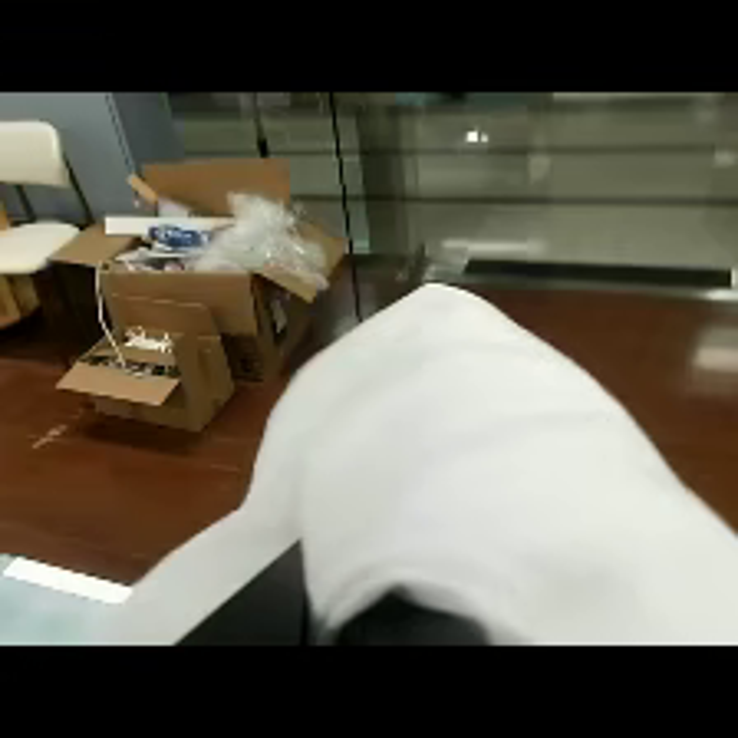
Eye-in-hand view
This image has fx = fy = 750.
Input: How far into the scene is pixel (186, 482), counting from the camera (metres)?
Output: 1.949 m.
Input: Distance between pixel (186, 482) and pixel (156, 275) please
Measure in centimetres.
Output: 60.3 cm.
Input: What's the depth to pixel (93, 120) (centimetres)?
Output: 229.5 cm.
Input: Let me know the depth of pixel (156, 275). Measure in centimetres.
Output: 212.0 cm.
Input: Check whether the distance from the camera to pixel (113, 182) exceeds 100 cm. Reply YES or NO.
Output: YES.
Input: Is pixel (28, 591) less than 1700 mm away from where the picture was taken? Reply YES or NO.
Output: YES.
